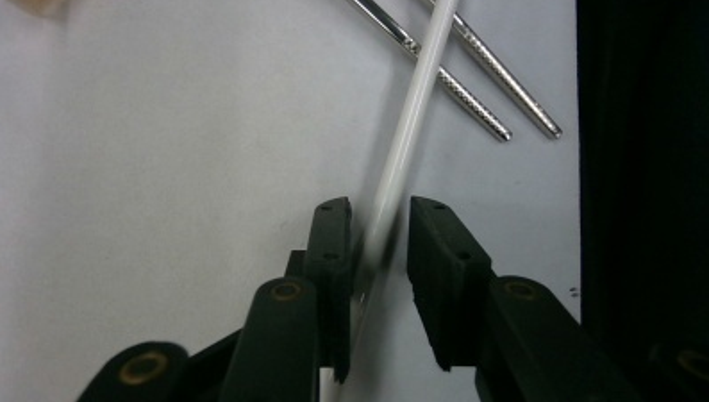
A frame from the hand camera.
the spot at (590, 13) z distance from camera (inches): 5
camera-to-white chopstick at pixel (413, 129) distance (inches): 4
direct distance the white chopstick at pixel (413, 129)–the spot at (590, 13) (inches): 3
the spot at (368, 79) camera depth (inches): 5
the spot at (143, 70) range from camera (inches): 4
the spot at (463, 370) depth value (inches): 4
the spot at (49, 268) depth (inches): 4
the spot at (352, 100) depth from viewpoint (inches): 5
